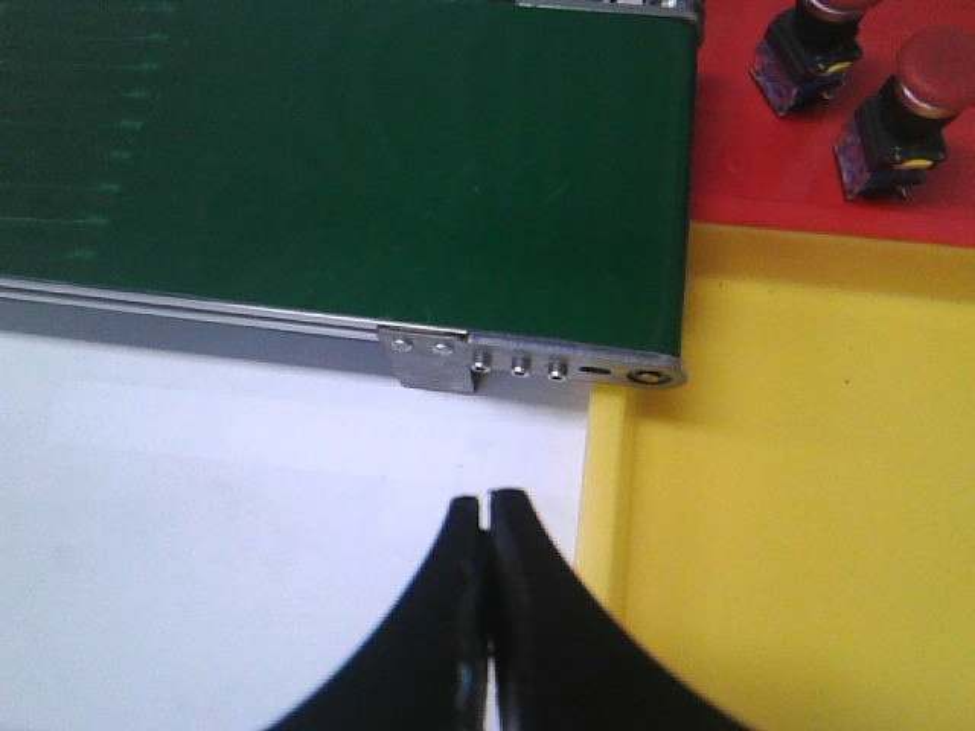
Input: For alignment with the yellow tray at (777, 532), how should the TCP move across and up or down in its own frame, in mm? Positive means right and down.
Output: 116, 108
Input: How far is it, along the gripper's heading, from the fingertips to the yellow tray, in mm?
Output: 165
